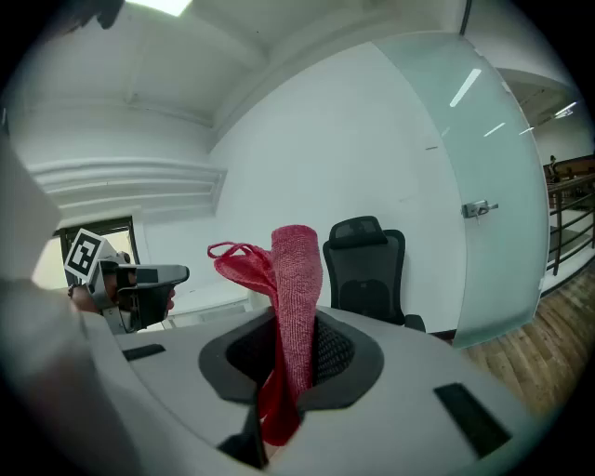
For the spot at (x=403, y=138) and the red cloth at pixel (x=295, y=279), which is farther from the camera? The spot at (x=403, y=138)
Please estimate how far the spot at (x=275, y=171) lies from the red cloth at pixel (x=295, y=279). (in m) Around 1.263 metres
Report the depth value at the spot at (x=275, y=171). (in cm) Around 117.8 centimetres
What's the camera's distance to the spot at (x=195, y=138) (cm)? Around 155.2 centimetres
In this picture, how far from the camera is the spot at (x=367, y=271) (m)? Around 0.788 metres
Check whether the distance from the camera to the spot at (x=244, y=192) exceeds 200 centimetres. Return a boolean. False
